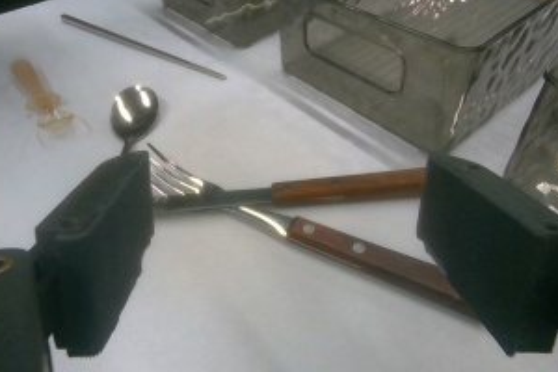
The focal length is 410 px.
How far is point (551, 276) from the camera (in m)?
0.066
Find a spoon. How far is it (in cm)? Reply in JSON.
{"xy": [134, 106], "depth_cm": 30.1}
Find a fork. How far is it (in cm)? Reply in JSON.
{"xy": [393, 266], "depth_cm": 18.9}
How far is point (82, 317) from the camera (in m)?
0.067
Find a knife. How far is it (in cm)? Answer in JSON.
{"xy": [393, 183], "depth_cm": 22.5}
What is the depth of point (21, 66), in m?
0.367
